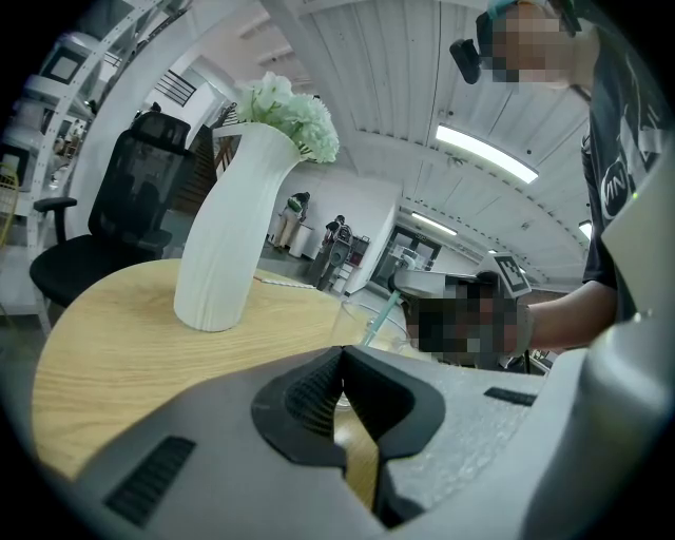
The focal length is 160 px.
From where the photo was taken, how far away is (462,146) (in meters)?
1.197

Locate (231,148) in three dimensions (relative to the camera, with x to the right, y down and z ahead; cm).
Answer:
(-305.4, -342.5, 335.2)

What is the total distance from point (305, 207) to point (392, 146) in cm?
203.3

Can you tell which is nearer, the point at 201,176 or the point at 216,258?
the point at 216,258

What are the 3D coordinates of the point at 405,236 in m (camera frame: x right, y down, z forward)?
(2.271, -1.107, 5.202)

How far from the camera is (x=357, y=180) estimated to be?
3.447 meters

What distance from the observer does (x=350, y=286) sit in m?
3.487

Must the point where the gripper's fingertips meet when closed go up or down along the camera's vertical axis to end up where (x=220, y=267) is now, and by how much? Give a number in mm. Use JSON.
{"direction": "up", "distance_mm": 55}

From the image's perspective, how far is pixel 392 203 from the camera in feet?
10.709

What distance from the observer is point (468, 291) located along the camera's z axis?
0.521 feet

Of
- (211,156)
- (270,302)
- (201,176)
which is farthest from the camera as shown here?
(211,156)

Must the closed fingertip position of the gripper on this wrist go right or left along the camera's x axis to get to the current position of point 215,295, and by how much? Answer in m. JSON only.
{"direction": "left", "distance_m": 0.142}

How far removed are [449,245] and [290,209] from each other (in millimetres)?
4780

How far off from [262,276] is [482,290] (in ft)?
1.472

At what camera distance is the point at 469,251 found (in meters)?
4.335

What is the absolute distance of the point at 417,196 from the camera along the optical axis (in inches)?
136.24

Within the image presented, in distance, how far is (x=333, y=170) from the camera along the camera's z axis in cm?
358.5

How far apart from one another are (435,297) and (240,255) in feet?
0.719

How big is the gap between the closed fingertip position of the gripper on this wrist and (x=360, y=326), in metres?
0.028

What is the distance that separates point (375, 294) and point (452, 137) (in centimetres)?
447.3

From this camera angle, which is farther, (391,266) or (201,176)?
(391,266)

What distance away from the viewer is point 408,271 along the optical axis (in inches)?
7.05

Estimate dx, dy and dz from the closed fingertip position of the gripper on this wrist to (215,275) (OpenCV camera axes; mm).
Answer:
(-137, -46, 32)

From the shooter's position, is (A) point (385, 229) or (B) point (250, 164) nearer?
(B) point (250, 164)

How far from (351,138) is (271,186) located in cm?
299.7

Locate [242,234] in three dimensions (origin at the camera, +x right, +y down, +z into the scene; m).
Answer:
(-0.103, -0.036, 0.152)

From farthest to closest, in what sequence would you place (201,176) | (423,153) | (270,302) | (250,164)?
(201,176) > (423,153) > (270,302) > (250,164)
